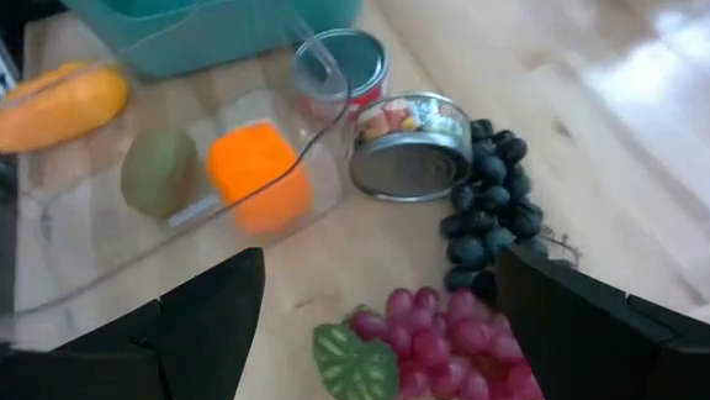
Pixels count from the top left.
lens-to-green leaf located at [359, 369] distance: 21 cm.
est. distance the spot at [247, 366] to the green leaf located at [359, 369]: 9 cm.
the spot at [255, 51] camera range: 38 cm.
